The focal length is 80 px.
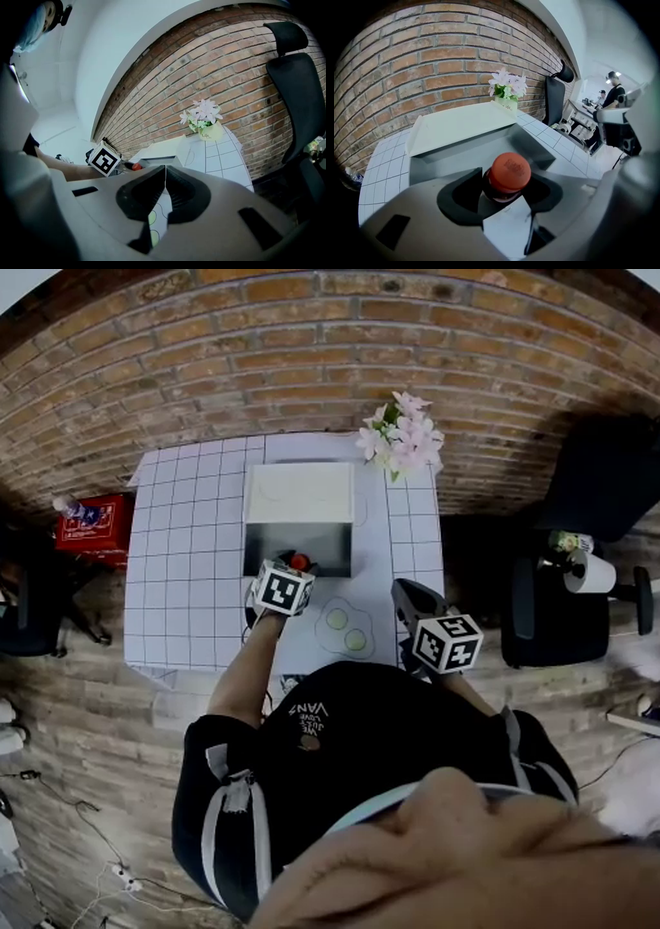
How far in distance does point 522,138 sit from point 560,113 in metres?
0.985

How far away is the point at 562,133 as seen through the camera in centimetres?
49.6

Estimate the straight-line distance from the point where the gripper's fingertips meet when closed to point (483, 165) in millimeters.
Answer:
68

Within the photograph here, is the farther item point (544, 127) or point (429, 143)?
point (544, 127)

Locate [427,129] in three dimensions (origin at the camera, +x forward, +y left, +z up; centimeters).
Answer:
(13.0, 15.0, 0.3)

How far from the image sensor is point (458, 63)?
24.1 cm

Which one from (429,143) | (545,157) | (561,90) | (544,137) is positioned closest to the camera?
(429,143)

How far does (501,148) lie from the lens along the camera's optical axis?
0.199 m

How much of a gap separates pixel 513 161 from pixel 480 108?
0.189m

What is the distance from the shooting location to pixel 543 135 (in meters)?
0.262

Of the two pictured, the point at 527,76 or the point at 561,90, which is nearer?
the point at 527,76

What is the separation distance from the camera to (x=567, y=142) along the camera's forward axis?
23.5cm

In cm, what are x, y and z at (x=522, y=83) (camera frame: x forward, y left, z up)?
(28.7, -10.5, 19.9)

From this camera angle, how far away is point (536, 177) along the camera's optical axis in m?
0.072

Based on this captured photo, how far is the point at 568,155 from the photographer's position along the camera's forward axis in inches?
7.49

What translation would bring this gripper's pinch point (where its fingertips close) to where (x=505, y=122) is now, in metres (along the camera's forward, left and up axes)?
(0.066, -0.009, 0.072)

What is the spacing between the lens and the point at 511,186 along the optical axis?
6.3 cm

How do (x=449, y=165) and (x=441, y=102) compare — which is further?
(x=441, y=102)

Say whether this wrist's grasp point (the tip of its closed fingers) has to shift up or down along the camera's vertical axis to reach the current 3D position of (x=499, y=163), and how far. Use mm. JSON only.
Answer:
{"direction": "up", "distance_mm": 21}

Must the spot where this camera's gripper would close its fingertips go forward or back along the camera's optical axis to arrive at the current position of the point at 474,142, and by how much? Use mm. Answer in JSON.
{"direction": "forward", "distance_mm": 65}

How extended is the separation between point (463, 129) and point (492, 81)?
0.205 metres

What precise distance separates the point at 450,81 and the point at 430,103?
129mm

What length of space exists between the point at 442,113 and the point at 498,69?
357 millimetres

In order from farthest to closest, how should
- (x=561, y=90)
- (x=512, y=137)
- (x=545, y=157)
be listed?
(x=561, y=90) → (x=512, y=137) → (x=545, y=157)

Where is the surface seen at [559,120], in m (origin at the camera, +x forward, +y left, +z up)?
(0.851, -0.817, 0.138)

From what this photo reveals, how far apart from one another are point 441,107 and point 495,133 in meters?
0.297

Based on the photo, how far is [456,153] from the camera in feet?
0.538
